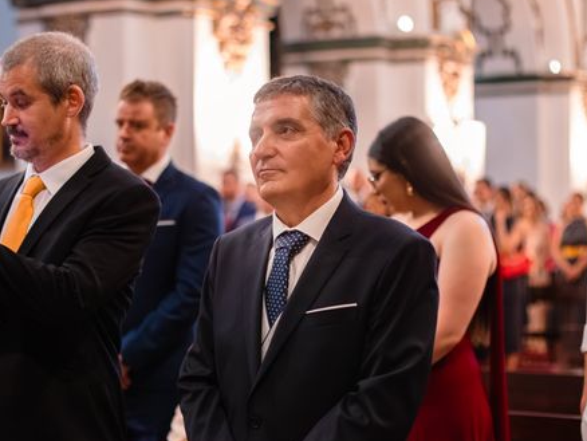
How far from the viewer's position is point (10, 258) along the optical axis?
2.75m

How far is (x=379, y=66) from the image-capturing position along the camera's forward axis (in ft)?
51.3

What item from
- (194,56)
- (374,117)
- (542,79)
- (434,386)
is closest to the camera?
(434,386)

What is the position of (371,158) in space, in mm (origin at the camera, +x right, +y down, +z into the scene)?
(256, -201, 4200)

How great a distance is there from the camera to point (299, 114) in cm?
267

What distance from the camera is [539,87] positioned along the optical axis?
2042 cm

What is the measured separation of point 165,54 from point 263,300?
9.78 meters

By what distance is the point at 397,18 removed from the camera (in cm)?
1589

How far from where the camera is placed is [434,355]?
396cm

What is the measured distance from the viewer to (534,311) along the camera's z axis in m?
14.7

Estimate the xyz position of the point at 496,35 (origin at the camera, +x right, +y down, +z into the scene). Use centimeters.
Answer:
(324, -295, 2057)

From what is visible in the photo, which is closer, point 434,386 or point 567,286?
point 434,386

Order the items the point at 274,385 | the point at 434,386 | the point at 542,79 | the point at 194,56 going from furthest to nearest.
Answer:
the point at 542,79, the point at 194,56, the point at 434,386, the point at 274,385

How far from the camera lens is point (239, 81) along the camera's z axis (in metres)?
12.7

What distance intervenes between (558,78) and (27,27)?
10.6 meters

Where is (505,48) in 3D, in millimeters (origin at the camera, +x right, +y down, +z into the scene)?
(3385, -2733, 20538)

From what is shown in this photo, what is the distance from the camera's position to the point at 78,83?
299cm

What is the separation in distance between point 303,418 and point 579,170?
63.5 feet

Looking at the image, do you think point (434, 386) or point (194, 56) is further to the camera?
point (194, 56)

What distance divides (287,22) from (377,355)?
45.6ft

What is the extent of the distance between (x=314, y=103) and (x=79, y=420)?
0.91 metres

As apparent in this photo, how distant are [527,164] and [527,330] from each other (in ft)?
24.7

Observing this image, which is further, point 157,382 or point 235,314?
point 157,382
